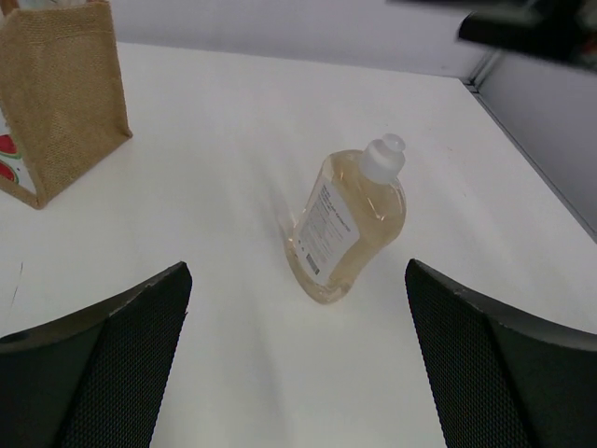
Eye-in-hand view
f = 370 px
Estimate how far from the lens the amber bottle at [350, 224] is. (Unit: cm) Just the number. 29.2
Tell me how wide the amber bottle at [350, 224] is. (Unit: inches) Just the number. 3.3
